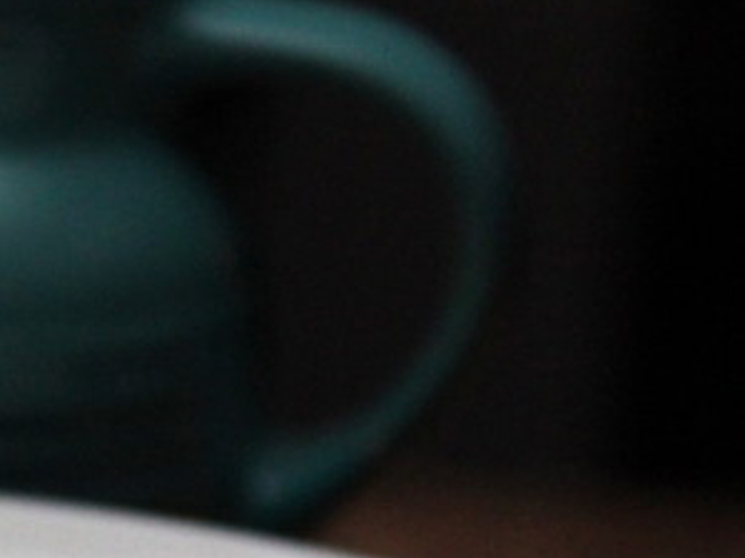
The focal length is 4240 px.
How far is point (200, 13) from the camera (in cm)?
57.7
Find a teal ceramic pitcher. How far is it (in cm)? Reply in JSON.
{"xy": [28, 190], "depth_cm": 56.9}
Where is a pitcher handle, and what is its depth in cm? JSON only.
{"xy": [467, 175], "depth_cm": 59.4}
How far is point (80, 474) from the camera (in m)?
0.568
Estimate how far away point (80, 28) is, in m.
0.565
